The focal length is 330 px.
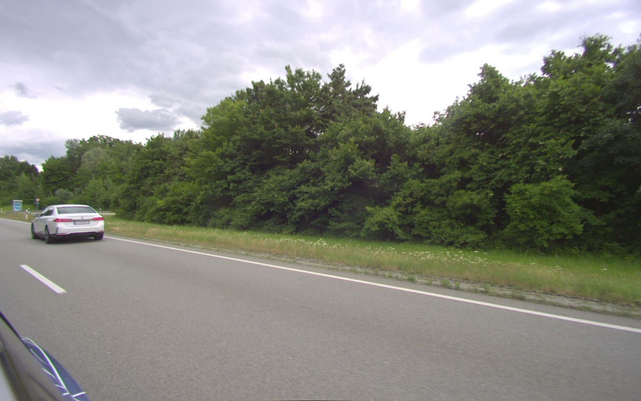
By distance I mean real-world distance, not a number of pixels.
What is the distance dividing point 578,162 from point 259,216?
60.7ft

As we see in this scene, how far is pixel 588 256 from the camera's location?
11.5 m

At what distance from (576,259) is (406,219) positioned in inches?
266

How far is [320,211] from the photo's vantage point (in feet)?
63.8

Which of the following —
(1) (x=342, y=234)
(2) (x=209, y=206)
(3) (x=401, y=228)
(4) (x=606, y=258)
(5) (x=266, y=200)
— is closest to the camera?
(4) (x=606, y=258)

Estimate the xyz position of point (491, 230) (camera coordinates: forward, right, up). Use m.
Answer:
(14.11, 7.47, -1.30)

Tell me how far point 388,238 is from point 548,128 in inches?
326

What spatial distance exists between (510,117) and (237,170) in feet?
76.8

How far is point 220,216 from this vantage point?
26858 mm

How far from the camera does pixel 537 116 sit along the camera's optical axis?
43.7 ft

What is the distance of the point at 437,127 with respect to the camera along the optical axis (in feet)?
59.9

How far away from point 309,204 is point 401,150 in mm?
5907

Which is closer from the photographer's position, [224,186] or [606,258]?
[606,258]

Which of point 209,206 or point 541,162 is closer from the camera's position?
point 541,162

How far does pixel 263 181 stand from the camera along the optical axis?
76.8ft

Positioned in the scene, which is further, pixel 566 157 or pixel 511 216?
pixel 511 216

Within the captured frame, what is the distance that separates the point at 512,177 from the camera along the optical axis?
13.1m

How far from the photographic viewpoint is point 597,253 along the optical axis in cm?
1151

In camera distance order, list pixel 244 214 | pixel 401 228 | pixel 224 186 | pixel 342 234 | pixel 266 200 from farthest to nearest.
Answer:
pixel 224 186 > pixel 244 214 > pixel 266 200 > pixel 342 234 > pixel 401 228

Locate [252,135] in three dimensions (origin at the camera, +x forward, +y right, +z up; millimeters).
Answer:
(25806, -4877, 4797)

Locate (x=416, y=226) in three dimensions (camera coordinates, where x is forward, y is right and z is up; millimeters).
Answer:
(16495, 4990, -1283)

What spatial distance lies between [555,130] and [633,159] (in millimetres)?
2475

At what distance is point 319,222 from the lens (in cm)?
2005
